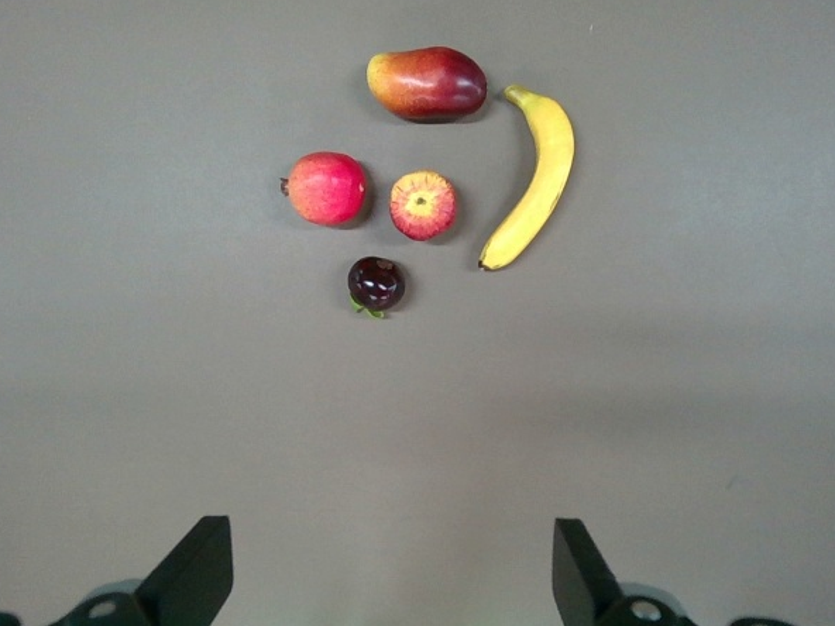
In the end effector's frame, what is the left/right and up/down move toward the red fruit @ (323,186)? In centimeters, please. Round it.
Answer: left: 9, up: 18
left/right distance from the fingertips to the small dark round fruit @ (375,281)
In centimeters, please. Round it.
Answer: left: 4
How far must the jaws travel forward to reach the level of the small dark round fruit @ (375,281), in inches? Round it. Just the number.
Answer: 16
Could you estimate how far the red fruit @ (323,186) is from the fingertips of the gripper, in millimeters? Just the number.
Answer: 443
